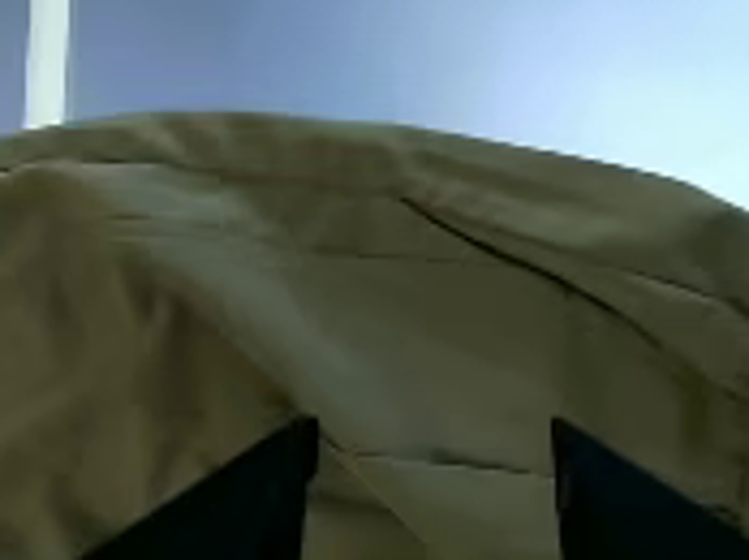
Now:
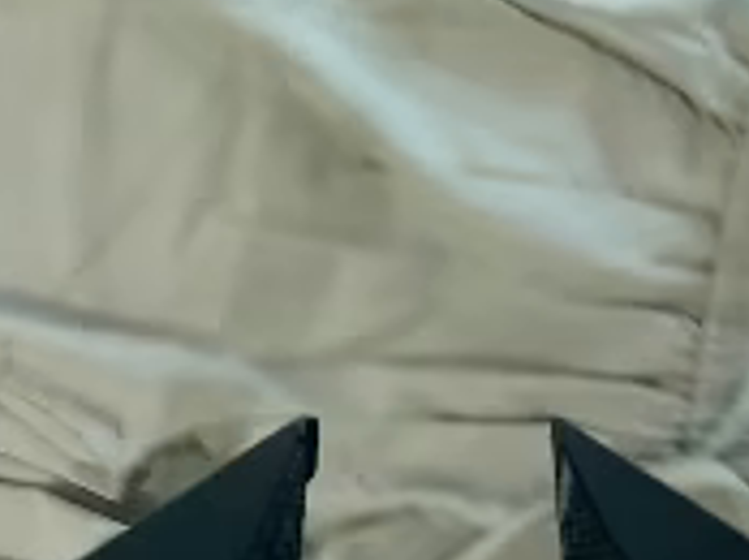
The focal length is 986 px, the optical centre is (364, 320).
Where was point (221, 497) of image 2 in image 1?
on the gripper
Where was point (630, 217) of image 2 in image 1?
hidden
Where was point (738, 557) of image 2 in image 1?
on the gripper
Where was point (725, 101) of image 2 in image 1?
[716, 386]
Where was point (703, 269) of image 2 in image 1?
out of view
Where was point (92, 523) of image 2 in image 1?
out of view
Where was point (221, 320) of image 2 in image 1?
out of view
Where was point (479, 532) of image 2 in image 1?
out of view
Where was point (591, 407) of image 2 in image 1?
out of view
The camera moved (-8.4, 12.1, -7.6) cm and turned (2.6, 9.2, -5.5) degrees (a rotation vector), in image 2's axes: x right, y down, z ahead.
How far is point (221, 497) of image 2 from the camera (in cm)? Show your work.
In image 1: it moves with the camera, so can't triangulate
Depth ≈ 13.3 cm
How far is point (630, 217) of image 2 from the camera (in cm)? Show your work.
In image 1: hidden, so can't triangulate
Depth ≈ 38.7 cm
